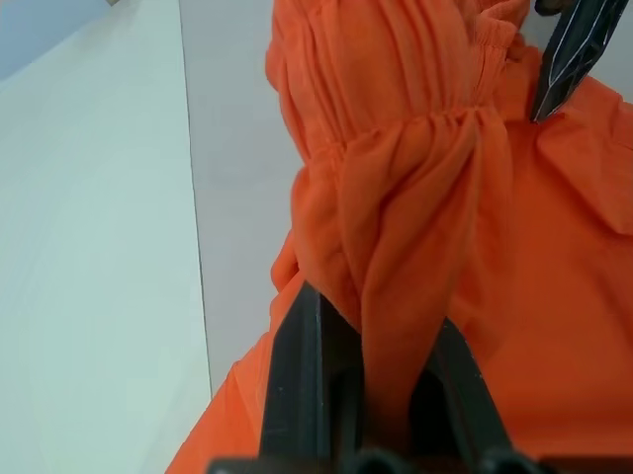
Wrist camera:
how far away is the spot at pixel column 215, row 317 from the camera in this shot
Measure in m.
roughly 0.304 metres

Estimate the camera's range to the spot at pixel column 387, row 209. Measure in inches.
roughly 2.4 inches

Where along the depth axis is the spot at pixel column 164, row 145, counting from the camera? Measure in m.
roughly 0.415 metres

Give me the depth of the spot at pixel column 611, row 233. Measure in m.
roughly 0.180 metres

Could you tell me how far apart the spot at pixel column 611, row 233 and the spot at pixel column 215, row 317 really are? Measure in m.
roughly 0.257 metres

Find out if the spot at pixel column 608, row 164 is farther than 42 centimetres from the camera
no

